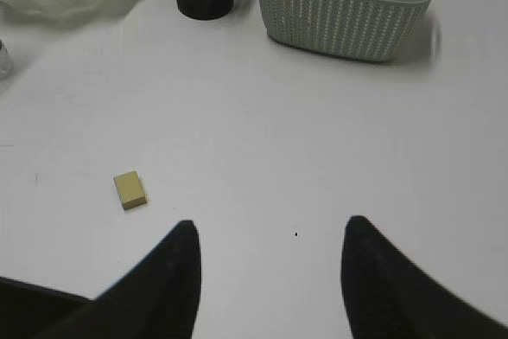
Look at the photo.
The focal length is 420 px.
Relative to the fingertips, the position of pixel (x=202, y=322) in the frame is lower.
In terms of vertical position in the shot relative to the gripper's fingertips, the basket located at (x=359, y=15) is further up.
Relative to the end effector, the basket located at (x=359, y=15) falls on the right.
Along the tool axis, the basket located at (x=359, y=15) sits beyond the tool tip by 37.7 centimetres.
